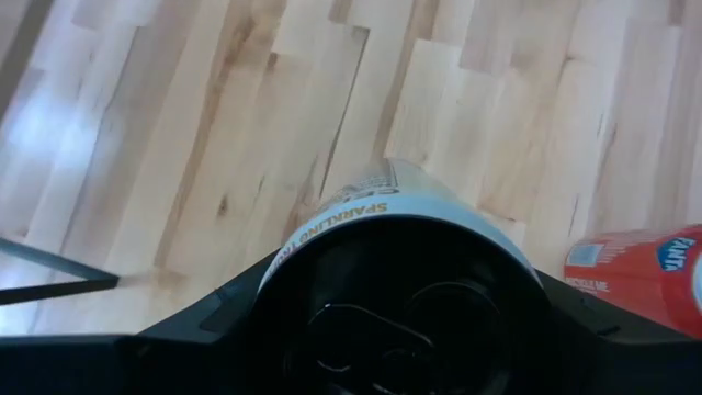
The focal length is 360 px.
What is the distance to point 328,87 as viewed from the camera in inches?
12.92

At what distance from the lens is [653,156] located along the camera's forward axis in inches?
11.57

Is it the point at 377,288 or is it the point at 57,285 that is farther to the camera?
the point at 57,285

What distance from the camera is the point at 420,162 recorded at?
0.310 meters

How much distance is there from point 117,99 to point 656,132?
491 millimetres

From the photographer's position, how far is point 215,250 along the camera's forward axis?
31.5 centimetres

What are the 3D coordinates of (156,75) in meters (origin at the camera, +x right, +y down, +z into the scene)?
(-0.194, -0.123, 0.345)

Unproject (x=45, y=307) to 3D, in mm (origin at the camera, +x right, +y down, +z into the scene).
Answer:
(-281, 98, 320)

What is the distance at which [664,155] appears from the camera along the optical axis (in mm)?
293

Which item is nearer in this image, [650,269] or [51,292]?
[650,269]

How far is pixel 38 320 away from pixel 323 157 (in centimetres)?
29.7

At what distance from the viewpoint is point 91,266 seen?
0.323 metres

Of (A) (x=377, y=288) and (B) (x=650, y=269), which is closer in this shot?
(A) (x=377, y=288)

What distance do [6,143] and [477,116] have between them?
0.455 metres

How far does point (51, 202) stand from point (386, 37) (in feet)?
1.164

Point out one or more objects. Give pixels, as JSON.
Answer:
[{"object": "can", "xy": [383, 203]}]

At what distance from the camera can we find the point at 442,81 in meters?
0.320

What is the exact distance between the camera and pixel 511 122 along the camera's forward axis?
309mm
